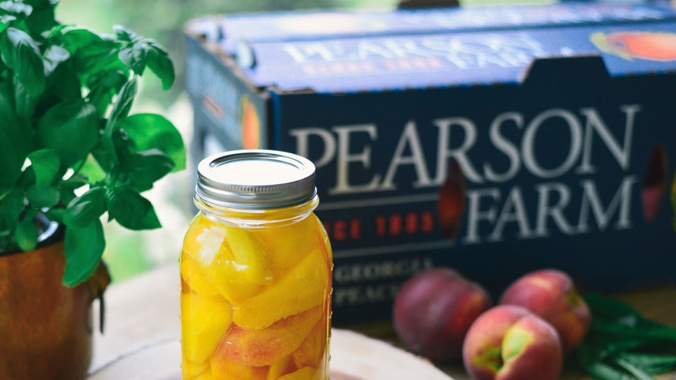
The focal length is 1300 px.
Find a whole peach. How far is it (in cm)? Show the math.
Location: (512, 353)
Opposite edges: (468, 329), (557, 377)
Size in pixels = √((557 - 468)² + (377 - 329)²) = 101 px
Real size ≈ 7.4 cm
Distance from the camera = focal length × real size / size in pixels = 1300 × 7.4 / 101 = 95.2 cm
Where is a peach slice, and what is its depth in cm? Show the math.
Location: (268, 340)
Opposite edges: (221, 356), (319, 317)
Size in pixels = √((319 - 221)² + (356 - 317)²) = 105 px
Real size ≈ 6.5 cm
Distance from the camera = focal length × real size / size in pixels = 1300 × 6.5 / 105 = 80.5 cm
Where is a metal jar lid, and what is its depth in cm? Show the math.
Location: (256, 180)
Opposite edges: (197, 180), (313, 180)
Size in pixels = 313 - 197 = 116 px
Real size ≈ 7.0 cm
Distance from the camera = focal length × real size / size in pixels = 1300 × 7.0 / 116 = 78.4 cm
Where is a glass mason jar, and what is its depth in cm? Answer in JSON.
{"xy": [257, 304], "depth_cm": 78.6}
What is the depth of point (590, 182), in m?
1.095
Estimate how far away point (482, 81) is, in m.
1.031
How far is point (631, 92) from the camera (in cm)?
106.8
